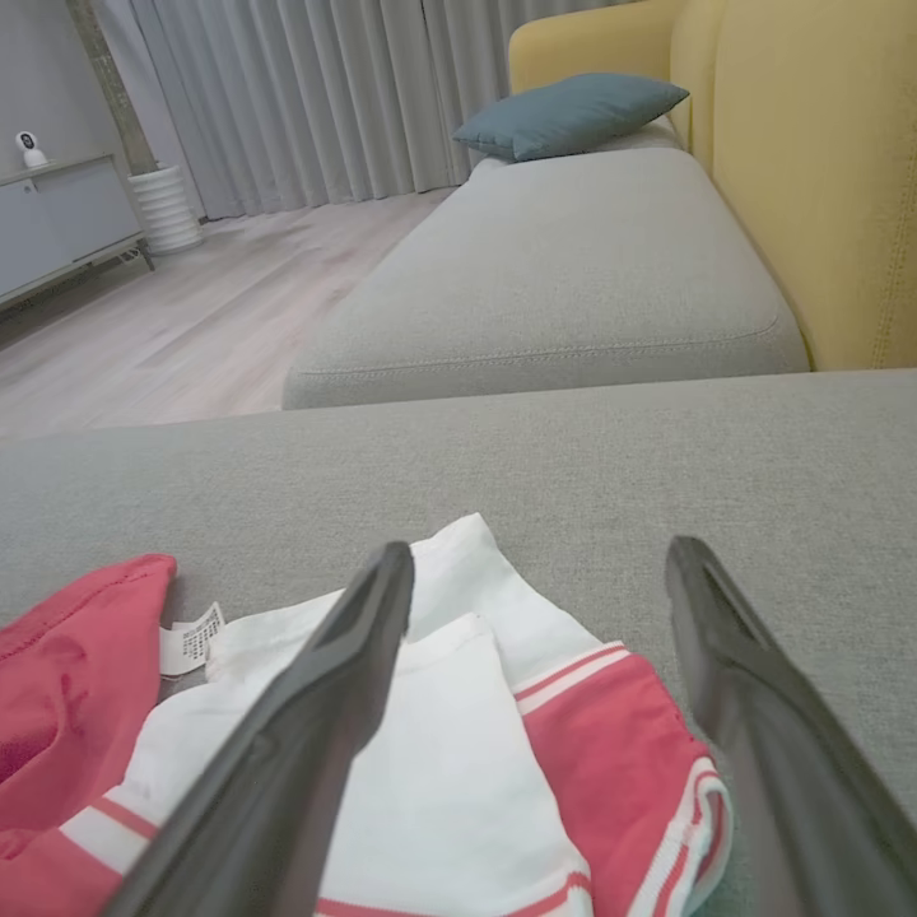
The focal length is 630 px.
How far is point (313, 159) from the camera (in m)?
3.503
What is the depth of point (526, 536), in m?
0.299
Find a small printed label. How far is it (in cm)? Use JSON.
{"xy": [187, 641], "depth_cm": 27.5}
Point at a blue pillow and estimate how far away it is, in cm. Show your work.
Location: (589, 110)
Edge pixels: (471, 147), (673, 84)
Span in the image = sqrt((673 - 471)^2 + (147 - 84)^2) = 212 px
Actual span ≈ 53.0 cm
Distance = focal length * actual span / span in the image = 630 * 53.0 / 212 = 157.5 cm
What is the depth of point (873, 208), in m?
0.489
